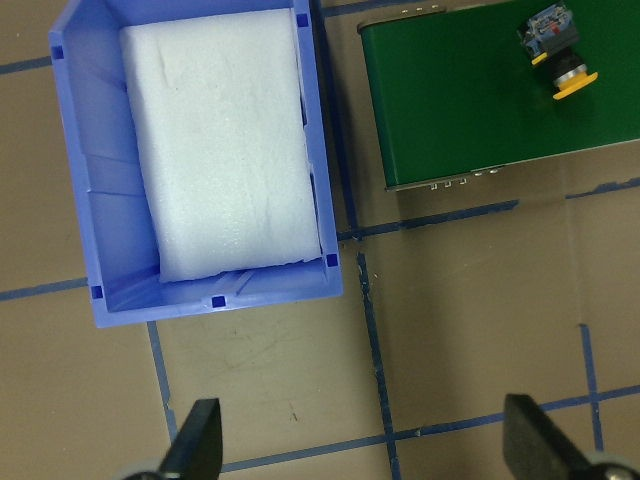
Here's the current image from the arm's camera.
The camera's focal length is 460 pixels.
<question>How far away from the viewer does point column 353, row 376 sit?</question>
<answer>Maybe 523 mm.</answer>
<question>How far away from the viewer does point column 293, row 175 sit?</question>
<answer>Maybe 474 mm.</answer>
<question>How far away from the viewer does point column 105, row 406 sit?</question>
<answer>Maybe 518 mm.</answer>
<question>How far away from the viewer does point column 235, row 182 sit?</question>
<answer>Maybe 473 mm.</answer>
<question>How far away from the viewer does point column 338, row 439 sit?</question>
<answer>Maybe 528 mm.</answer>
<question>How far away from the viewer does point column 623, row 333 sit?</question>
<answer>Maybe 528 mm.</answer>
